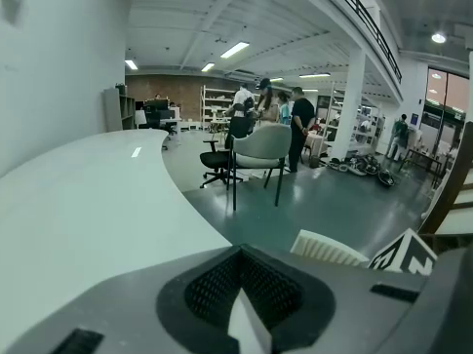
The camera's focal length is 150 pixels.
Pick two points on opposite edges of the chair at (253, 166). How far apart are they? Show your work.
Actual size: about 48.9 cm
Endpoints: (232, 166), (284, 166)
Size in the image = 284 - 232 = 52 px
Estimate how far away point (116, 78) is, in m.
1.193
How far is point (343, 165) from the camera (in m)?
2.482
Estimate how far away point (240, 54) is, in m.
3.855
